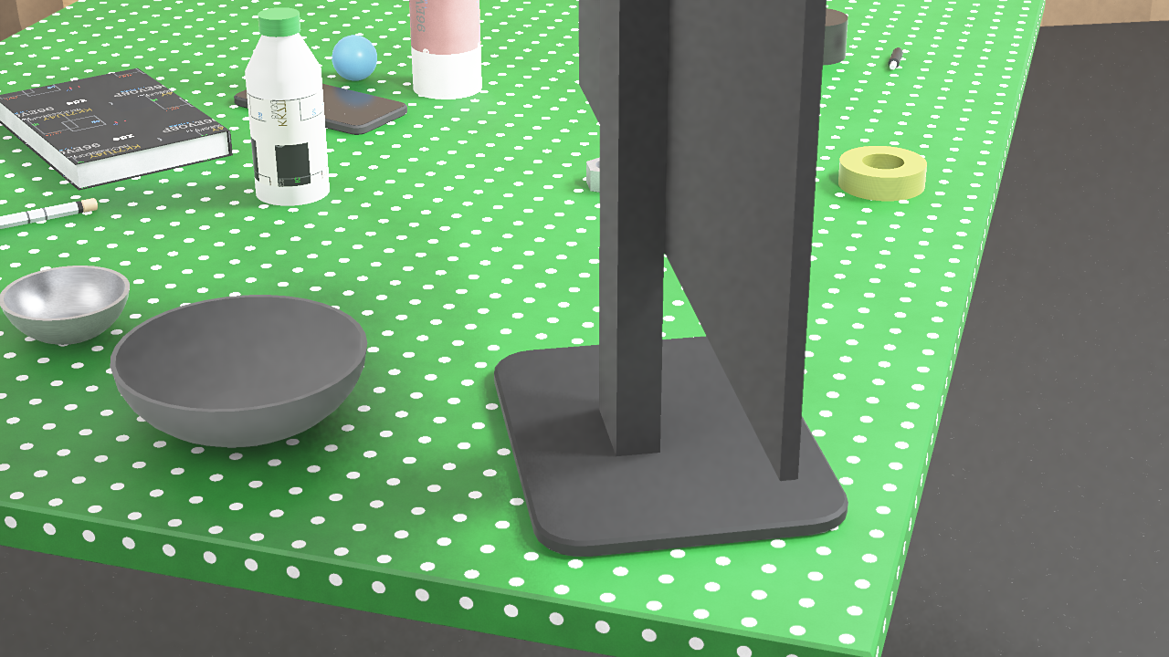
Comparing the bottle at pixel x=286, y=113 and the plug at pixel x=895, y=58, the smaller distance from the camera belongs to the bottle.
Comparing pixel x=34, y=313 and the ball at pixel x=354, y=57, the smaller distance from the camera belongs to pixel x=34, y=313.
Comparing pixel x=596, y=37 and the book at pixel x=112, y=128, the smaller distance from the camera belongs to pixel x=596, y=37.
Comparing pixel x=235, y=18 and pixel x=551, y=651, the smaller distance from the camera belongs to pixel x=235, y=18.
The estimated distance from the ball at pixel x=354, y=57 to the bottle at pixel x=286, y=113 is 1 ft.
